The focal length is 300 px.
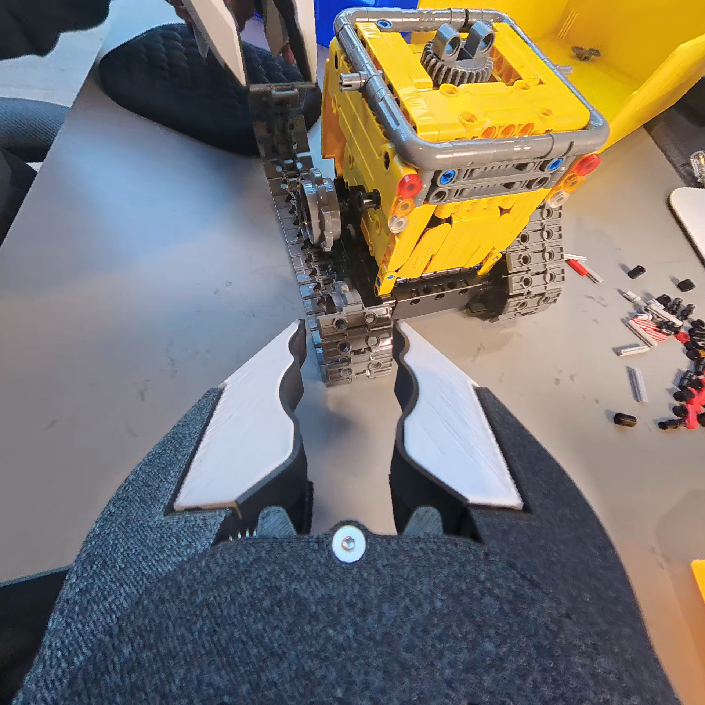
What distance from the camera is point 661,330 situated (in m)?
0.217

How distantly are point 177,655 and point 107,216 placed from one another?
26.7 cm

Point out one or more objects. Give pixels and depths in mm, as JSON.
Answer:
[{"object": "worktop", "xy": [133, 267], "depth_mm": 197}, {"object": "grey track", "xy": [356, 345], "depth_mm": 153}, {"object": "upright yellow model", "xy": [458, 152], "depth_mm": 100}]

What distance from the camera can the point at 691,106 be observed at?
1.176ft

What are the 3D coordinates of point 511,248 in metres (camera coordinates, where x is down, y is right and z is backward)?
(-0.061, 0.093, -0.174)

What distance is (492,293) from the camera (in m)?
0.190

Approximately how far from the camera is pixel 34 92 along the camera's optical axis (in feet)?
3.552

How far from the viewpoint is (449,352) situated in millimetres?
197

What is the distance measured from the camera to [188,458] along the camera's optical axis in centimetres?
7.1

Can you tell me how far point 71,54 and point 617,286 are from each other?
2.043 metres

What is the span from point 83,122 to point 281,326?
10.00 inches

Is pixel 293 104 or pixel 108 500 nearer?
pixel 108 500

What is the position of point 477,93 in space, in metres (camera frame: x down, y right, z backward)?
(-0.097, 0.047, -0.110)

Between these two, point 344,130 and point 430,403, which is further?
point 344,130

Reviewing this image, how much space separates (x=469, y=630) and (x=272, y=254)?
8.54 inches

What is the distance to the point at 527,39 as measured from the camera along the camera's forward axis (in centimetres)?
12.9

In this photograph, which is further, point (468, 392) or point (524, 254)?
point (524, 254)

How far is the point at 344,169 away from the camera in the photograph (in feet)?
0.529
